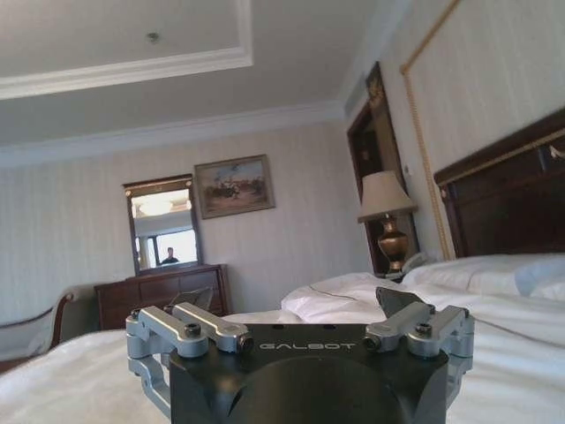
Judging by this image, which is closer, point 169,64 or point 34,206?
point 169,64

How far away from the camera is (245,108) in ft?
12.10

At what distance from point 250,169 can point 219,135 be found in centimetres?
51.0

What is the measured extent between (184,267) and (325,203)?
162.8 cm

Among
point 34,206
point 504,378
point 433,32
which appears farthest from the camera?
point 34,206

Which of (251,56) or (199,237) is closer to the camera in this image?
(251,56)

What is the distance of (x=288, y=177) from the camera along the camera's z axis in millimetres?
3783

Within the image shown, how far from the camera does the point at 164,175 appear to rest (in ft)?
12.21

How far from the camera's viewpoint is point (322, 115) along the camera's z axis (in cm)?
389.8

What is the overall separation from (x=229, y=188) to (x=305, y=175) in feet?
2.75

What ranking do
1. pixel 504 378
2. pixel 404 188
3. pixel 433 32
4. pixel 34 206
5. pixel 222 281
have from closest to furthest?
pixel 504 378, pixel 433 32, pixel 404 188, pixel 222 281, pixel 34 206

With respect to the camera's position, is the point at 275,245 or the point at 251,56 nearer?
the point at 251,56

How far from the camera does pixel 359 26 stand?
266.2 cm

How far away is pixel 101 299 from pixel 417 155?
2.88 metres

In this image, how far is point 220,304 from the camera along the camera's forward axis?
3109 mm

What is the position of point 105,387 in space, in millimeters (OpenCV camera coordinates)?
(-390, 394, 775)

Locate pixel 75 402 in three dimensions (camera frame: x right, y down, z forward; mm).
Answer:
(-422, 394, 713)

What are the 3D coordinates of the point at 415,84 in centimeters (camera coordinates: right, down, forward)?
(89.6, -84.1, 223.5)

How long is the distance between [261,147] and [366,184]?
63.85 inches

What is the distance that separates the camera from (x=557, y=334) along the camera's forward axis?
0.44 metres

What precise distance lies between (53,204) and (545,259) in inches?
161.54

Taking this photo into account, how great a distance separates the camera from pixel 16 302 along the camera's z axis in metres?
3.47

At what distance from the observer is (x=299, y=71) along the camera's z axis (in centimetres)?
316.9
